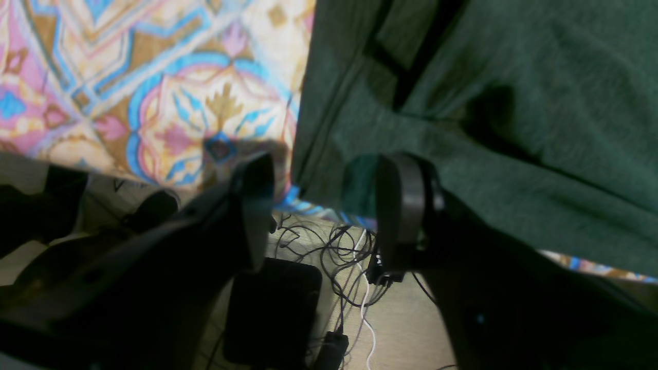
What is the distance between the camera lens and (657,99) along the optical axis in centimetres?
14.3

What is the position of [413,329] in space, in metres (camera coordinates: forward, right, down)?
(1.113, 0.317, 0.565)

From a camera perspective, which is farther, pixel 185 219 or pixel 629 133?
pixel 629 133

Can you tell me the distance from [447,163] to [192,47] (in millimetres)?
136

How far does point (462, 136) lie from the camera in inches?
5.64

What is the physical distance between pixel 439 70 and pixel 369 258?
3.093 ft

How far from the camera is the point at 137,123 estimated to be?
13.5 centimetres

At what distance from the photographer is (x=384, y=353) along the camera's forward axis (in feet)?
3.735

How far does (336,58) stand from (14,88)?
6.13 inches

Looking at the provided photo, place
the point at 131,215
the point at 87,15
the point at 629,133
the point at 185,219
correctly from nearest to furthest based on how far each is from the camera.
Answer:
the point at 185,219 → the point at 87,15 → the point at 629,133 → the point at 131,215

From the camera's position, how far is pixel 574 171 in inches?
5.91

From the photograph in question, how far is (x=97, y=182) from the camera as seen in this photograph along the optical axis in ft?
2.927

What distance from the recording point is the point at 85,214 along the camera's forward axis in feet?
2.981

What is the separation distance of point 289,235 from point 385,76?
898 millimetres

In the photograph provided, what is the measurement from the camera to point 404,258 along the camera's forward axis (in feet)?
0.293

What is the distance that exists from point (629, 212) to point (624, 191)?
0.042 feet

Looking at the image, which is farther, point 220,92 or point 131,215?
point 131,215

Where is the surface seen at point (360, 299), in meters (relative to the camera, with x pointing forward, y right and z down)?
(1.066, 0.101, 0.426)

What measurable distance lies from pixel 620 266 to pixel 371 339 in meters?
1.111

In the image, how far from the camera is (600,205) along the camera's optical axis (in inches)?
6.09

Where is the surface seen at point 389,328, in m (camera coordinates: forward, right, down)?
(1.110, 0.220, 0.559)

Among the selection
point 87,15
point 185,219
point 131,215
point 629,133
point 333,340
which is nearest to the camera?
point 185,219

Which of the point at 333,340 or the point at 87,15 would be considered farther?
the point at 333,340
